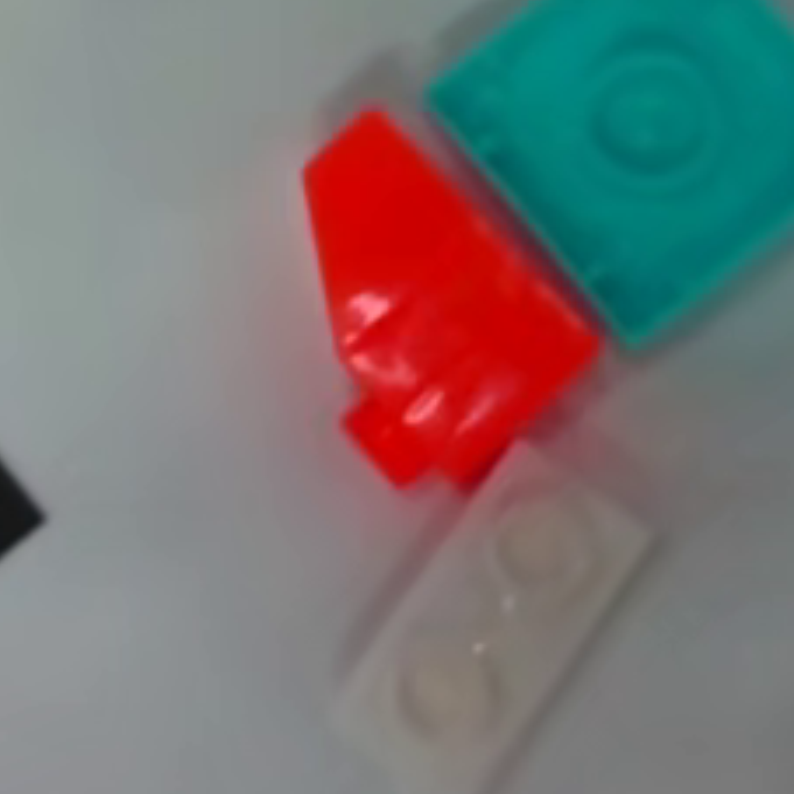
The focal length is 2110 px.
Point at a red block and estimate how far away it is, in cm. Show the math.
Location: (442, 320)
Edges: (308, 211), (524, 436)
Size in pixels = √((524 − 308)² + (436 − 211)²) = 312 px
Real size ≈ 2.9 cm
Depth = focal length × real size / size in pixels = 2110 × 2.9 / 312 = 19.6 cm
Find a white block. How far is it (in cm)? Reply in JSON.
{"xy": [498, 627], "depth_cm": 19.6}
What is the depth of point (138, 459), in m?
0.211
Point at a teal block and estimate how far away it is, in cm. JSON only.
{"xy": [655, 117], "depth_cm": 20.4}
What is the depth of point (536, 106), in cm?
20.4
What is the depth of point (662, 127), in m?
0.203
